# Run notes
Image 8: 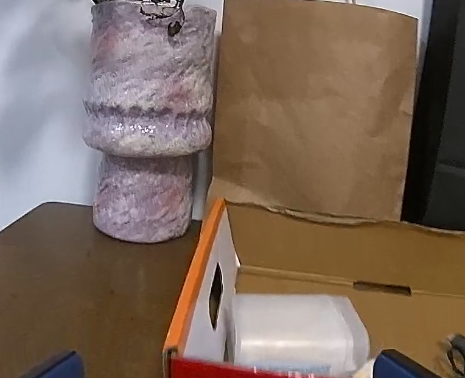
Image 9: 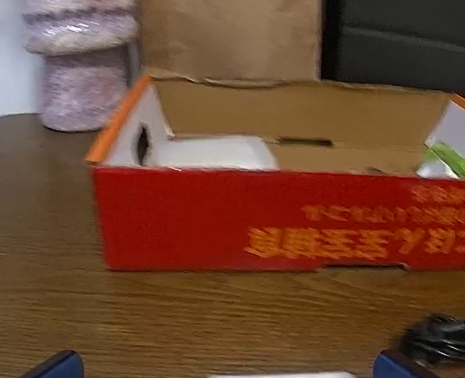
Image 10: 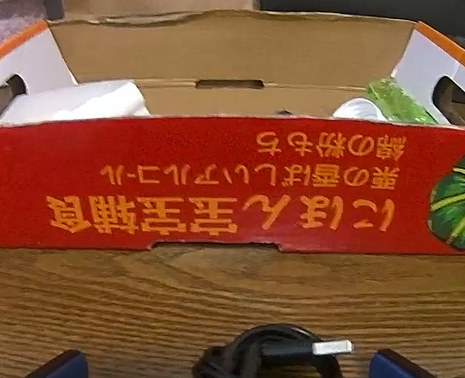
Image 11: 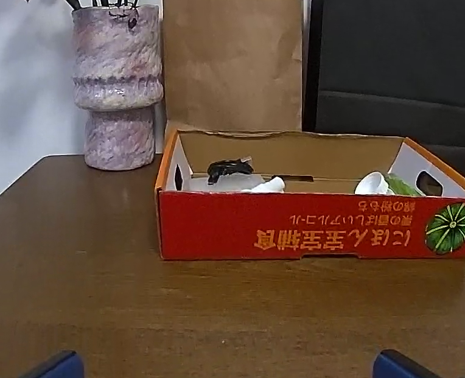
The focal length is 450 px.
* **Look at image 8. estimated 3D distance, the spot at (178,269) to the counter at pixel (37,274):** 13.0 centimetres
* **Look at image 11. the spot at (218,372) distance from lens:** 28.5 centimetres
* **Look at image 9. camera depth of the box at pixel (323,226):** 25.5 centimetres
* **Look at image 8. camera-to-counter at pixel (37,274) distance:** 37.7 centimetres
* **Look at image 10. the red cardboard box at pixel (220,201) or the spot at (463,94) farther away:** the spot at (463,94)
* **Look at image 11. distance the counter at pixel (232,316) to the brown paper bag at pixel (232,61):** 41.4 centimetres
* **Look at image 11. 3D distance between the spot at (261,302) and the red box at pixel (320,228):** 9.4 centimetres
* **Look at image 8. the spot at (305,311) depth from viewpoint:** 28.3 centimetres
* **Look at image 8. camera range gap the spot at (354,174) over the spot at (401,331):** 10.2 centimetres
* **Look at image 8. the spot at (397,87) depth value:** 43.3 centimetres
